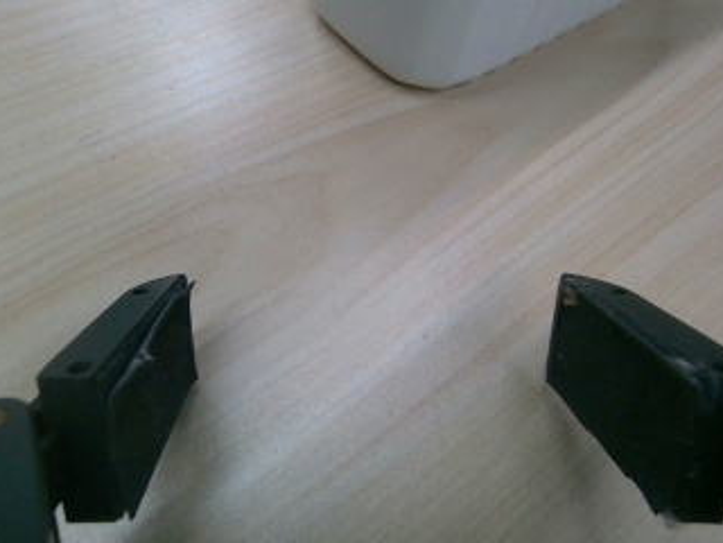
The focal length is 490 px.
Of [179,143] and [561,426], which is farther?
[179,143]

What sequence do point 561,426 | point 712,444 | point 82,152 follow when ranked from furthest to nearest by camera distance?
point 82,152
point 561,426
point 712,444

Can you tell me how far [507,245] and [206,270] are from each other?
3.01 inches

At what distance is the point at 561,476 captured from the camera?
0.341 ft

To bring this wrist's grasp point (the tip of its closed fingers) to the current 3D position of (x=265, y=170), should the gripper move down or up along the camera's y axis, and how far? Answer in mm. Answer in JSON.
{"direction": "up", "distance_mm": 35}

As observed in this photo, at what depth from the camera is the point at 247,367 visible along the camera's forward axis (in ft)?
0.350

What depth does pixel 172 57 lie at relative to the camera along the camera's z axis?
151 mm

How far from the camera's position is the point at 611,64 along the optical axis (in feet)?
0.556

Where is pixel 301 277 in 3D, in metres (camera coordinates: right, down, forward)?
(-0.015, 0.001, 0.119)

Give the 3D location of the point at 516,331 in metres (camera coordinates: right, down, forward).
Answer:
(0.036, 0.014, 0.118)

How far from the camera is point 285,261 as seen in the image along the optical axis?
0.121 m

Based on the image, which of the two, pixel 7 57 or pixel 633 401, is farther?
pixel 7 57

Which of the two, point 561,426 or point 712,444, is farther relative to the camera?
point 561,426

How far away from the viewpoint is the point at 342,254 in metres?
0.123

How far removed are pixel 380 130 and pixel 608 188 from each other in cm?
6.6

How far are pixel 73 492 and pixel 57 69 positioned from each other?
136 millimetres

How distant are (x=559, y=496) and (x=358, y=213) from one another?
0.256ft

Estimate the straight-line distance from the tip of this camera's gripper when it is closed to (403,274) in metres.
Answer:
0.014

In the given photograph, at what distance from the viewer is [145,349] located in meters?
0.070

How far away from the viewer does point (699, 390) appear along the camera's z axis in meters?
0.064

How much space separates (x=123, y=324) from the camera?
70mm

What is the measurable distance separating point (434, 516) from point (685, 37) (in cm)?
18.4

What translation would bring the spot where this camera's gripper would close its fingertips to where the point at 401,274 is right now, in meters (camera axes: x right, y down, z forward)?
(0.009, -0.007, 0.008)

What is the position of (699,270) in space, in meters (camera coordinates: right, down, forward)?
(0.086, 0.000, 0.132)

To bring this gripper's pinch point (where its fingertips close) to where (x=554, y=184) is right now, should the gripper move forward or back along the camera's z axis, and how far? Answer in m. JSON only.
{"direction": "forward", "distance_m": 0.028}

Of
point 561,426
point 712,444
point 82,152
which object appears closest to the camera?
point 712,444

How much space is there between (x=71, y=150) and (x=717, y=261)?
0.577 ft
